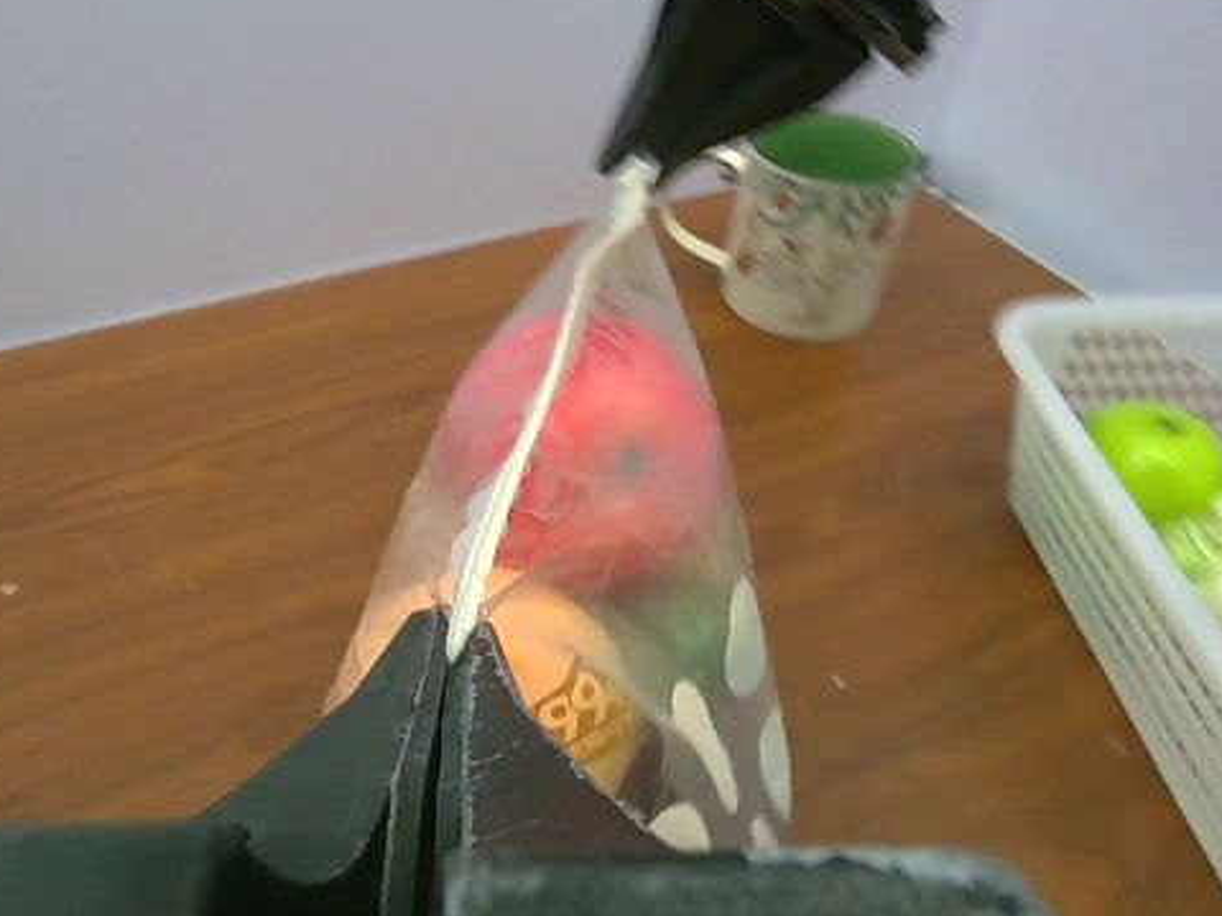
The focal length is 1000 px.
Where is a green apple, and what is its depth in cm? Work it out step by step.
Pixel: (1169, 458)
Edge pixels: (1131, 401), (1205, 508)
Size in the image = sqrt((1205 - 1131)**2 + (508 - 401)**2) = 130 px
Real size ~ 6.1 cm
Distance from the camera = focal length * real size / size in the image = 1000 * 6.1 / 130 = 46.9 cm
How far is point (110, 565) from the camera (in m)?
0.493
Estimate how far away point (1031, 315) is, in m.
0.483
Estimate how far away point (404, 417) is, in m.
0.579
